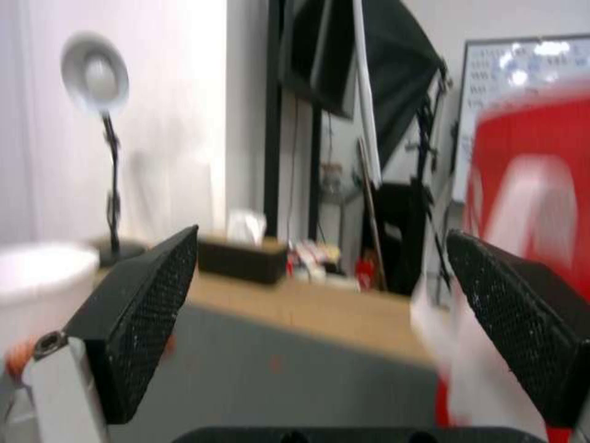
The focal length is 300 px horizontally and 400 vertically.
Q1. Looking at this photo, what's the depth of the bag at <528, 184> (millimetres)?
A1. 164 mm

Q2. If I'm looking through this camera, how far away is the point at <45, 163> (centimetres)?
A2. 112 cm

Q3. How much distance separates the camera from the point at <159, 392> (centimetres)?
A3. 41 cm

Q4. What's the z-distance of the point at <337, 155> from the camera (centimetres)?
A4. 266 cm

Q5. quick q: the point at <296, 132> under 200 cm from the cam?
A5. yes

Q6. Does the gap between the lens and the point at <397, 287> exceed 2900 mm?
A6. no

